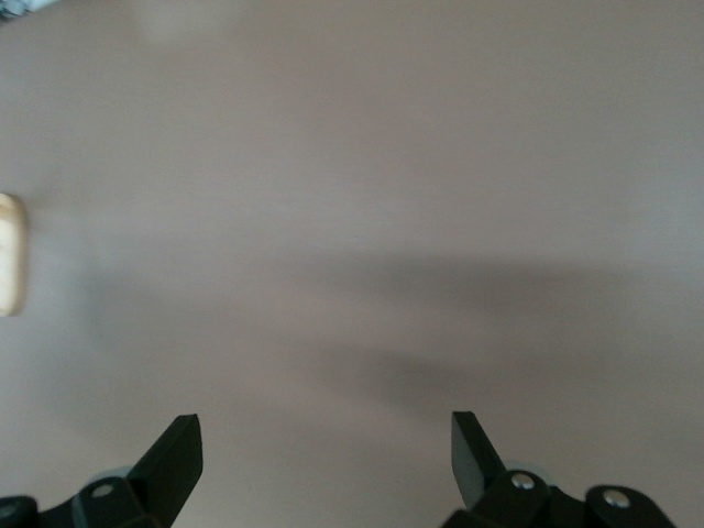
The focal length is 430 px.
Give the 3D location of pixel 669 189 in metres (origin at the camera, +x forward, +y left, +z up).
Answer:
(0.239, -0.178, 0.043)

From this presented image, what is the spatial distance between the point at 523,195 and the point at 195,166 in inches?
13.71

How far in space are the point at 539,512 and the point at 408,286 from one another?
237 mm

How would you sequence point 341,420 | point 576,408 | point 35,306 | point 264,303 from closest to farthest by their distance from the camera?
point 576,408, point 341,420, point 264,303, point 35,306

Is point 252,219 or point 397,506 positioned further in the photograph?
point 252,219

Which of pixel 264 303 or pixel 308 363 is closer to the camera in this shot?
pixel 308 363

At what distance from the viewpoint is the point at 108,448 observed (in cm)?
57.9

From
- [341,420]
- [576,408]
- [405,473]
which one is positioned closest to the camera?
[576,408]

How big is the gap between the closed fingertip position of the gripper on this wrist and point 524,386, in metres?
0.173

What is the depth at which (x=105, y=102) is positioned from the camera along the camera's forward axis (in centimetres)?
57.1

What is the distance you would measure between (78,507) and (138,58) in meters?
0.571

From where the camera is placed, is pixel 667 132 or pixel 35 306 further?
pixel 35 306

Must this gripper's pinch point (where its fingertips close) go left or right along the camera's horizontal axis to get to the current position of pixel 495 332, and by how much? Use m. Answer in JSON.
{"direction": "right", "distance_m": 0.108}

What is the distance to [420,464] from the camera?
0.324m

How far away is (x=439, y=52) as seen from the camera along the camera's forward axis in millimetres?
311

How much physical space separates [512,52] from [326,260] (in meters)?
0.209

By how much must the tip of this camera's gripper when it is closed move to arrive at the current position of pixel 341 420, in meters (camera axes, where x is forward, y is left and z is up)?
(0.200, 0.000, -0.073)

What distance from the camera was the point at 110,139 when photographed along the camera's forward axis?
1.850 feet

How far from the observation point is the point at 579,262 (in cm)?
26.4

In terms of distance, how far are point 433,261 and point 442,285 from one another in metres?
0.019

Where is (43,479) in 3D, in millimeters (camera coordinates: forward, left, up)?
(692, 510, -350)

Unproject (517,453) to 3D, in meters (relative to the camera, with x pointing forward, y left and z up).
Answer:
(0.286, -0.110, -0.127)

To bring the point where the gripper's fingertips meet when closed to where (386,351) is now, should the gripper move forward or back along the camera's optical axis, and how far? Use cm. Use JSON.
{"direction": "forward", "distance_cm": 17.5}

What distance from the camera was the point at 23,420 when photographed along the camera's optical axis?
0.734 metres

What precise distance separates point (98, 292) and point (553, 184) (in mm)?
586

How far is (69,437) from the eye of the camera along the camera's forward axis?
64.2 centimetres

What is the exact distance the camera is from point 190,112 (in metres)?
0.470
